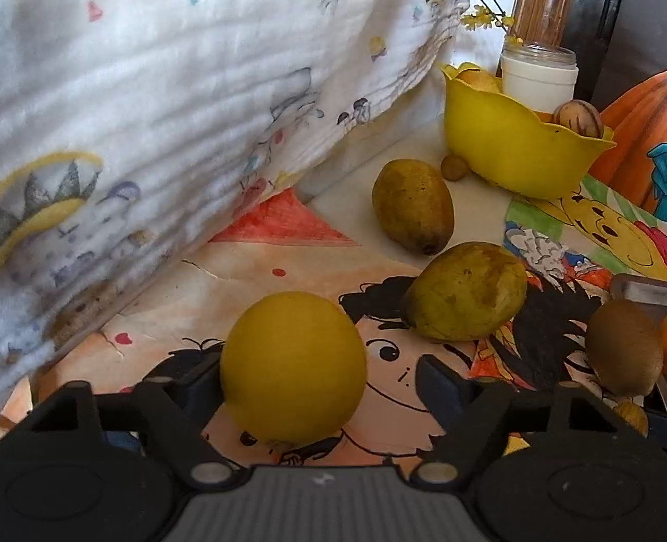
What's the straight distance from the round yellow fruit located at (293, 366) over to the point at (286, 265)? Tell me briefly. -> 0.118 meters or so.
What's the straight distance from the point at (530, 253) over to the point at (74, 201)? Tell me briefly. -> 0.313 meters or so.
What's the straight distance from the point at (353, 174) over to the point at (165, 82)? Tell me briefly. -> 0.252 meters or so.
What's the straight distance from the point at (422, 25) over to the point at (255, 279)? Tell me briefly. -> 0.221 meters or so.
Camera-to-point at (530, 253) range? Tell me briefly. -> About 0.293 meters.
Which has the larger distance to the camera, the round yellow fruit located at (293, 366) or the point at (353, 174)? Tell me briefly. -> The point at (353, 174), I'd say.
Work out which of the point at (255, 279) and the point at (74, 201) is closer to the camera. Answer in a sentence. -> That would be the point at (74, 201).
